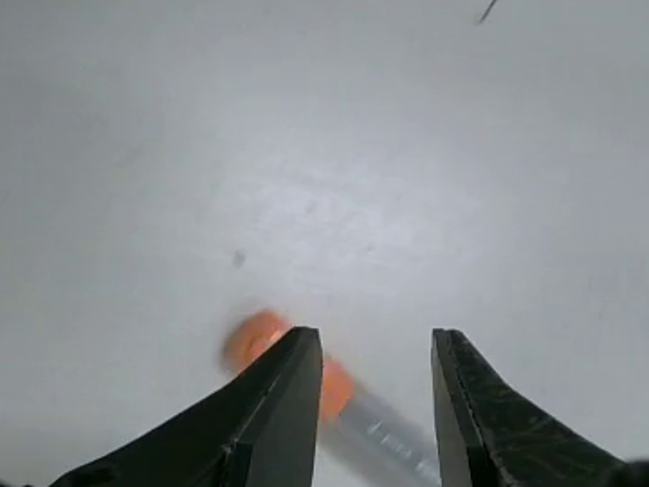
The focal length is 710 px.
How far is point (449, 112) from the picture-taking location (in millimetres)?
311

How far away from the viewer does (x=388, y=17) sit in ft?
1.01

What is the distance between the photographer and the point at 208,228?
0.881 feet

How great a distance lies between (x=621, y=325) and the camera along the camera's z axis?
0.33 meters

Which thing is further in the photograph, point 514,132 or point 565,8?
point 565,8

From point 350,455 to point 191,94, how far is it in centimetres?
15.1

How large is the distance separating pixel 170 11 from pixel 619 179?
220mm

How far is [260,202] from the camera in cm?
27.7

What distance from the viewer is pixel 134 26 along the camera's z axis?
0.892ft

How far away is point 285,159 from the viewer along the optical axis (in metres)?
0.28

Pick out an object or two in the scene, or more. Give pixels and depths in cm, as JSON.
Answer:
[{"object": "desk", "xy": [631, 92], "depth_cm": 34.9}]

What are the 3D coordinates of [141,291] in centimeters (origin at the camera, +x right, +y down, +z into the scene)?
(-6.4, 1.7, 25.7)

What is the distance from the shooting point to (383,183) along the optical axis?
0.29 meters

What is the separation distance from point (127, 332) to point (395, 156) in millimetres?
128

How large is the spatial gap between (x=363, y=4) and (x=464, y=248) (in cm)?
11.3

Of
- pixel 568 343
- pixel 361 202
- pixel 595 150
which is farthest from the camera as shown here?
pixel 595 150

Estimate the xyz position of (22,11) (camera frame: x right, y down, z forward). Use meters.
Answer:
(-0.105, -0.081, 0.260)

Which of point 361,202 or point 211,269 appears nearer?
point 211,269
